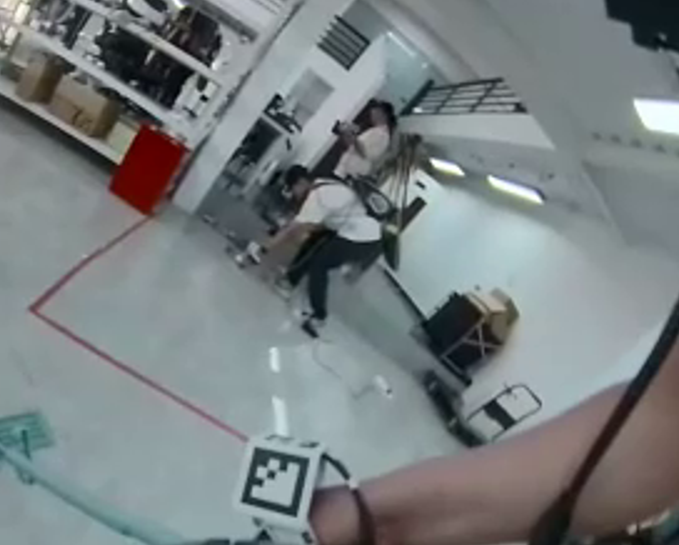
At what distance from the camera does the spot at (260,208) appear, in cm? 320.5 cm.
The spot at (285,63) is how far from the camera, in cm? 273.5 cm.
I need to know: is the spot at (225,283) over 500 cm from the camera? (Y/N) N.
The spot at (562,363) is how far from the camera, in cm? 363.3 cm.
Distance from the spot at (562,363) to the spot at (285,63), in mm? 3568 mm.
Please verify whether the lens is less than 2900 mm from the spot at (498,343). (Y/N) N.
